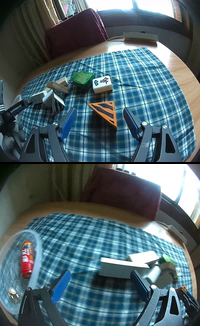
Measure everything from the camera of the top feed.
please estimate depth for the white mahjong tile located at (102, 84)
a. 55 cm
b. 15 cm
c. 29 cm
b
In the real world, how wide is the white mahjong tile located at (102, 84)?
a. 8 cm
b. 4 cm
b
